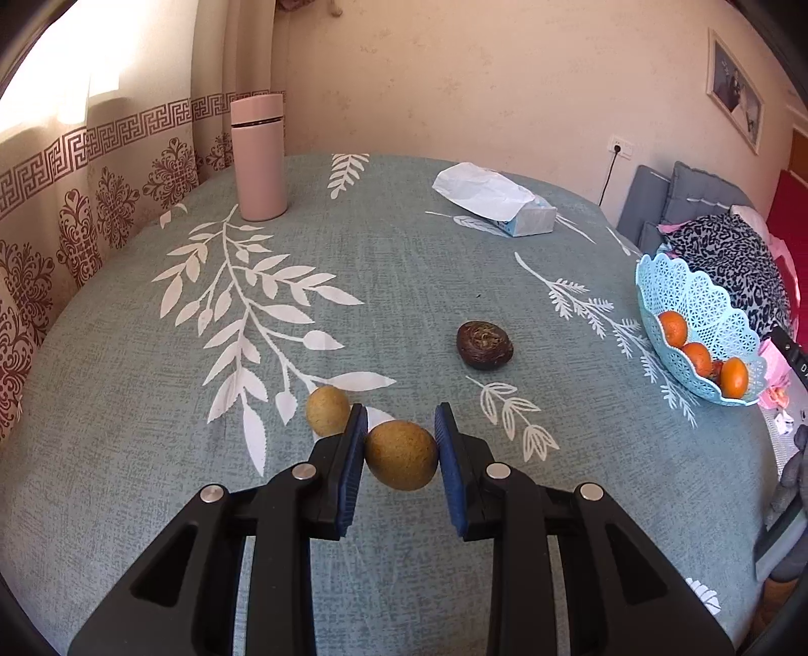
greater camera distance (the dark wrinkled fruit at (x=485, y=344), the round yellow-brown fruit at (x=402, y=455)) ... dark wrinkled fruit
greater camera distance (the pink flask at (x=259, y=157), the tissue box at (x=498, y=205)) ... tissue box
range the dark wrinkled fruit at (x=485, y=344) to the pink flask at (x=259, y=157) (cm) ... 32.2
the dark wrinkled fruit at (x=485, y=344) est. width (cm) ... 4.0
